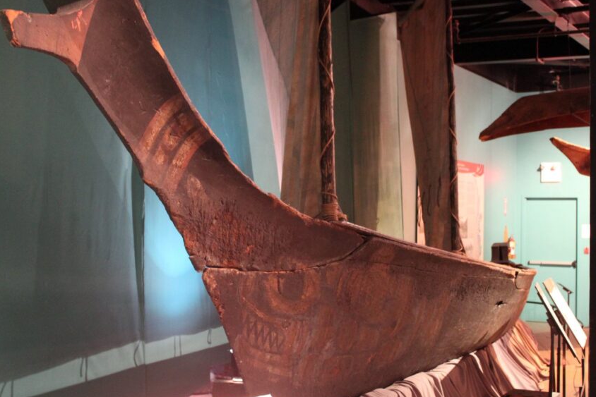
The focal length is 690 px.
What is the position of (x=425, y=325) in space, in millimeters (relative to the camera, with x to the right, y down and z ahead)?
(627, 625, 3412)

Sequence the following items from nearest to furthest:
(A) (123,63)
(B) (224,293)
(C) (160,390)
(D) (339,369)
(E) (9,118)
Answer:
(A) (123,63)
(B) (224,293)
(D) (339,369)
(E) (9,118)
(C) (160,390)

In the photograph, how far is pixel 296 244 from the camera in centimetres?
258

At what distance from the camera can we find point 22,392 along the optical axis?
3772 millimetres

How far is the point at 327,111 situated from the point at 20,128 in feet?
5.64

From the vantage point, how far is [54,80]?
3.98 metres

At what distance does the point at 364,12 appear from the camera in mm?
6486

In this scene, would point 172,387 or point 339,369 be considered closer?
point 339,369

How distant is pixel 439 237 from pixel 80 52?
378cm

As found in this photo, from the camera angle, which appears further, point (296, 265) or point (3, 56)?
point (3, 56)

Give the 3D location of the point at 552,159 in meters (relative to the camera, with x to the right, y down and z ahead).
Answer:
(3.45, -0.53, 9.33)

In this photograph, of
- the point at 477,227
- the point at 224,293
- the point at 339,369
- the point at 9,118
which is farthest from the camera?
the point at 477,227

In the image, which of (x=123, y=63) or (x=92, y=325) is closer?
(x=123, y=63)

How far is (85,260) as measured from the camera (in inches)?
160

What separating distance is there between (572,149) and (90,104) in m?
4.96

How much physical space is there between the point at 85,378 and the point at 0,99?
1.67 meters

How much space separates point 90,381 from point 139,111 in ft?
8.50

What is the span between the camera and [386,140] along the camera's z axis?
245 inches

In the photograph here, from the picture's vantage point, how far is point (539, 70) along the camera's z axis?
9506 millimetres

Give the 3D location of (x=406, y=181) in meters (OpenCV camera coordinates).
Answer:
(1.10, -0.17, 7.04)

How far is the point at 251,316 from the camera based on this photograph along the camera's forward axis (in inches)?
97.3

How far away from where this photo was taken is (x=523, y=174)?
9.54 metres

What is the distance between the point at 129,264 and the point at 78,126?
896 millimetres
